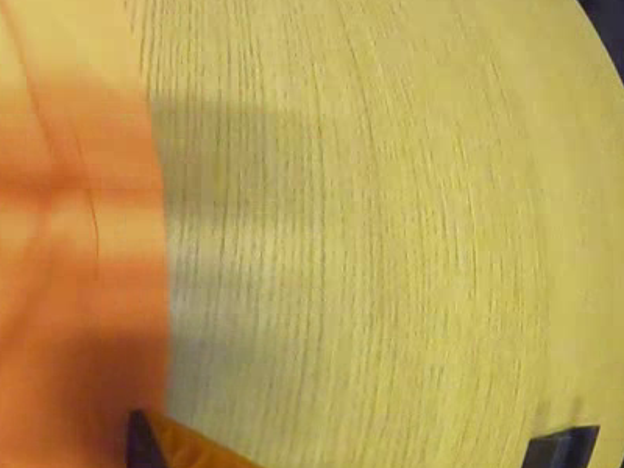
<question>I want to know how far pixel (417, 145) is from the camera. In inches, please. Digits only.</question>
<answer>8.4</answer>
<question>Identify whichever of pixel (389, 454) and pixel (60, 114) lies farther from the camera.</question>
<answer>pixel (389, 454)</answer>
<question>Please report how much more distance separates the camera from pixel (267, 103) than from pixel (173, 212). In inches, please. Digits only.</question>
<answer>1.2</answer>
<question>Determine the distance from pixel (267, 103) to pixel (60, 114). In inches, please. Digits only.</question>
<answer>3.0</answer>
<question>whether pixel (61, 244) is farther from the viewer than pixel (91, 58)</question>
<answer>No</answer>
